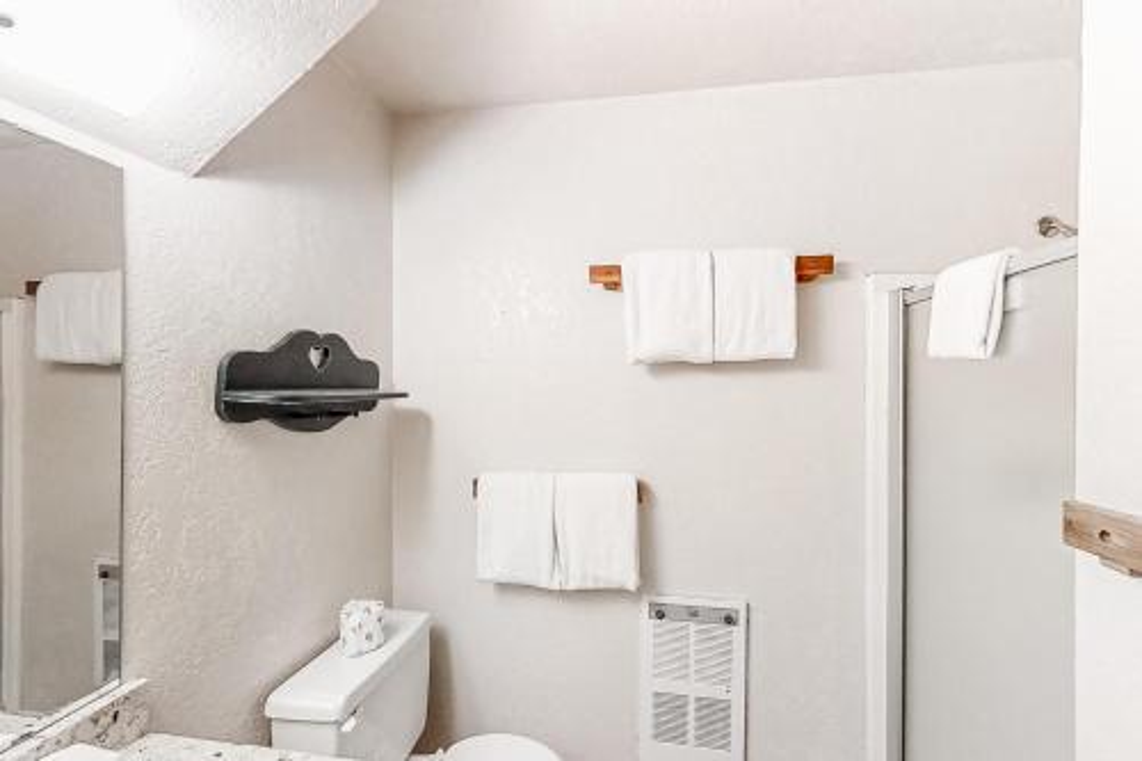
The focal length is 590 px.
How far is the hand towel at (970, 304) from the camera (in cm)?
100.5
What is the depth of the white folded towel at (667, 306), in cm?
153.2
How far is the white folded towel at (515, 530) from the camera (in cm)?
165.2
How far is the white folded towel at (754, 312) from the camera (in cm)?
150.2
